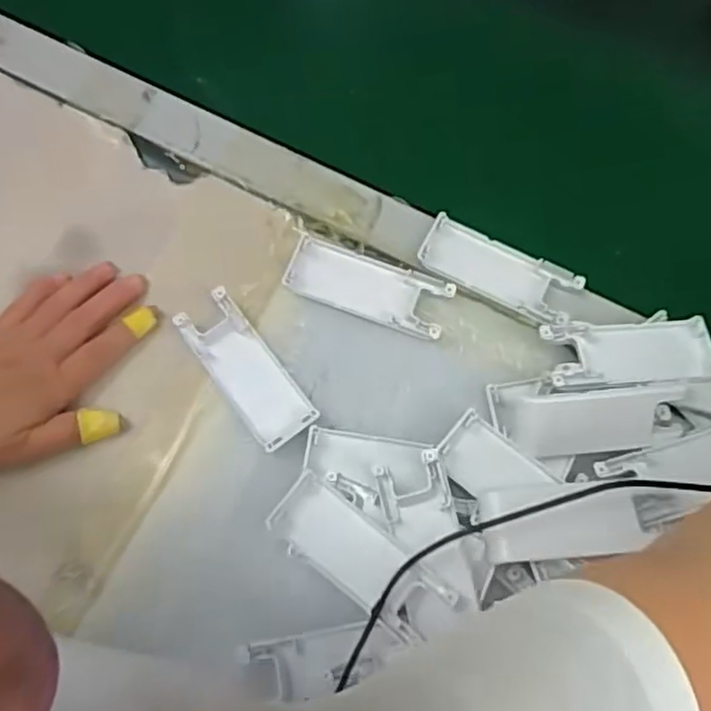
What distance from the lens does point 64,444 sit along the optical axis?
39.9 cm

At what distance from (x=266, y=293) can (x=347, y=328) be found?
5.7 cm

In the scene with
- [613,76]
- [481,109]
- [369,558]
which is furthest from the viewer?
[481,109]

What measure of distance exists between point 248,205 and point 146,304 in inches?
3.89

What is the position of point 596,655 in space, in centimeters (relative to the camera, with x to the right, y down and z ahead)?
(7.9, 9.8, 22.3)

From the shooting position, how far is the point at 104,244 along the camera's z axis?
448 mm

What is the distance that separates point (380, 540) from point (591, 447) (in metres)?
0.14

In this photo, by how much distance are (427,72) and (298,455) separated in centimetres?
78.1

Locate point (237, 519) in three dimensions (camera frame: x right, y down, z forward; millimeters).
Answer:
(-68, 95, 388)

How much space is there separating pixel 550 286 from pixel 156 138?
0.963ft

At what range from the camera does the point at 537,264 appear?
0.46 metres

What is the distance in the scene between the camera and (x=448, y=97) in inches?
40.07

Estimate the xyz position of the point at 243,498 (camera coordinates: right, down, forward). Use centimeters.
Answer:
(-6.6, 8.4, 39.3)

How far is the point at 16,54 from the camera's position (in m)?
0.48

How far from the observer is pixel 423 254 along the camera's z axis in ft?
1.48

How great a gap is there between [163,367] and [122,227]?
108 mm

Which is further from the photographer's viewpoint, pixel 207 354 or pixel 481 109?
pixel 481 109

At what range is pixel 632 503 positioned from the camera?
38.1 cm

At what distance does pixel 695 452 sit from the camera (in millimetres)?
399

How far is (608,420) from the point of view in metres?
0.41

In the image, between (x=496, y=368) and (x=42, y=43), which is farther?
(x=42, y=43)

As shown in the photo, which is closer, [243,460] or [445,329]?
[243,460]

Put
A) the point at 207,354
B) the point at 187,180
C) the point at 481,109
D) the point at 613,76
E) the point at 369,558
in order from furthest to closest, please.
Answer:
the point at 481,109 > the point at 613,76 > the point at 187,180 > the point at 207,354 > the point at 369,558
